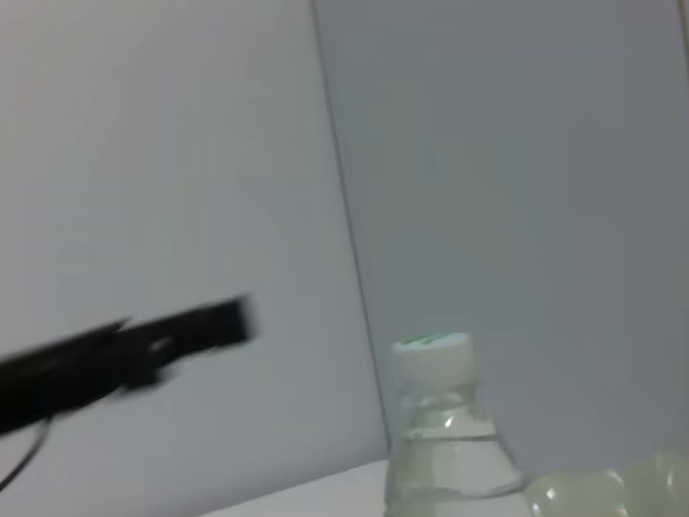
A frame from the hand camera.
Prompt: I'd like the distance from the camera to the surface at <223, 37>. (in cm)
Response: 87.4

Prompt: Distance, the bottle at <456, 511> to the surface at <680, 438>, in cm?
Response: 32.4

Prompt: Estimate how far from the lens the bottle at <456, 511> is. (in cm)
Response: 35.1

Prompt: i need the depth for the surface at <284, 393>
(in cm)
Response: 88.4

